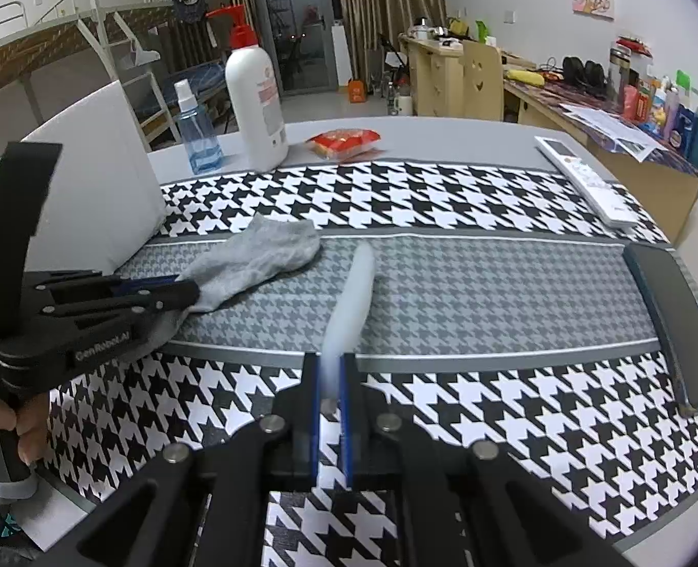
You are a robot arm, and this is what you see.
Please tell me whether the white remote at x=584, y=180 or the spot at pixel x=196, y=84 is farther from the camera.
spot at pixel x=196, y=84
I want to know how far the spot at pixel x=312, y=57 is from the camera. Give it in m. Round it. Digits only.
3.0
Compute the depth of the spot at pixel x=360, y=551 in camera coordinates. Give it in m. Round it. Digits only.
0.1
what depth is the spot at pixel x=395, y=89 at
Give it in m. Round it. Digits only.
2.4
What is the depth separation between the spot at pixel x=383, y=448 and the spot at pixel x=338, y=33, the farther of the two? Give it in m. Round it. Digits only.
2.7
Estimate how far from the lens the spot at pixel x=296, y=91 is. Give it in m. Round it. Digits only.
3.4
